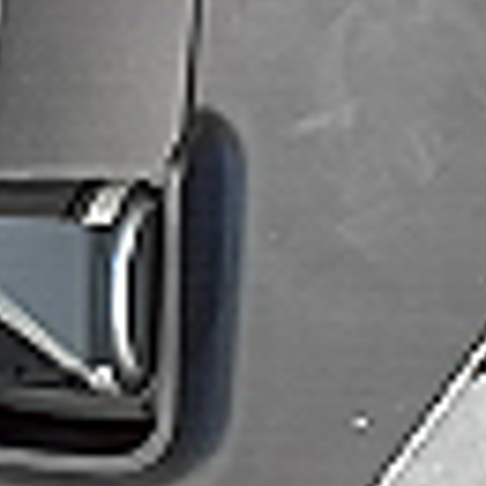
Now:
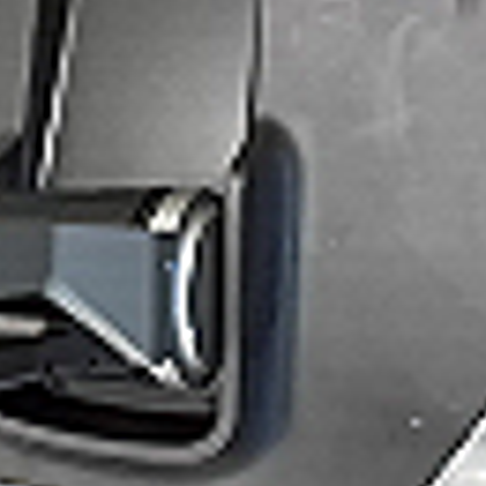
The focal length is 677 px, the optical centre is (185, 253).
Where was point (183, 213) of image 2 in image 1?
[118, 206]
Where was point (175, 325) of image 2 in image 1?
[111, 326]
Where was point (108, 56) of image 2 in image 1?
[36, 38]
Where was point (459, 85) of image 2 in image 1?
[403, 80]
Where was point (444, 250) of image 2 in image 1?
[388, 248]
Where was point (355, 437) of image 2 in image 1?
[297, 441]
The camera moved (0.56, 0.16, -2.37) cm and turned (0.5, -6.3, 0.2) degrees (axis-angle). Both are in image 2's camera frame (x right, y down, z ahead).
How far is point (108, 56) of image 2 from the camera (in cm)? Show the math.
Match in image 1: (36, 38)
Lens distortion: small
Without the rotation = (36, 38) rotated by (-0.5, 6.3, -0.2) degrees = (112, 49)
Parallax in y = 49 − 56 = -7 px, too small to triangulate
Depth by eye ≈ 55.3 cm
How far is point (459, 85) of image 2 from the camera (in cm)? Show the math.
Match in image 1: (403, 80)
Lens distortion: small
Without the rotation = (403, 80) rotated by (-0.5, 6.3, -0.2) degrees = (487, 78)
Parallax in x = 487 − 459 = 28 px
Pixels from centre = 487 − 185 = 302 px
Depth = (focal length × move right − pixels from centre × move ahead) / parallax = (677 × 0.56 − 302 × (-2.37)) / 28 = (379.12 − (-715.74)) / 28 = 1094.86 / 28 = 39.1 cm
